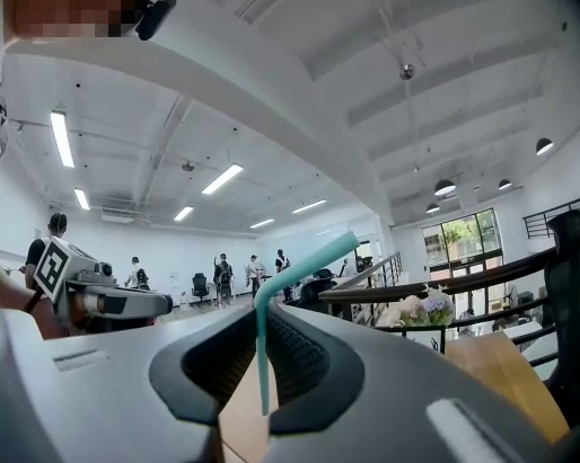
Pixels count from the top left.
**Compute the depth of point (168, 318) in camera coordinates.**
The depth is 371.5 centimetres.

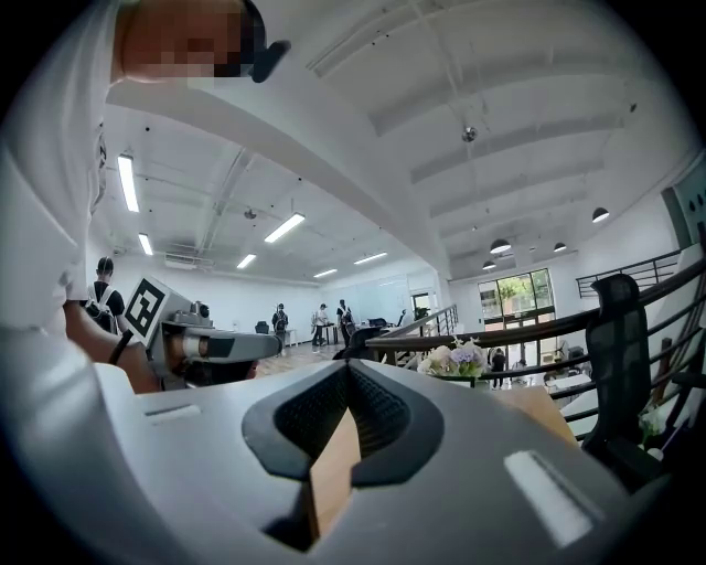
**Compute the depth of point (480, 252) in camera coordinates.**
The depth is 615.2 centimetres.

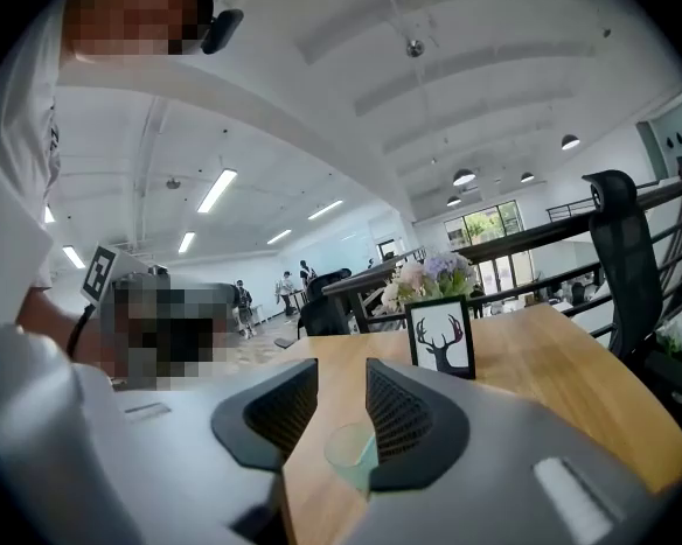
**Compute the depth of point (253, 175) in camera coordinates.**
The depth is 354.6 centimetres.

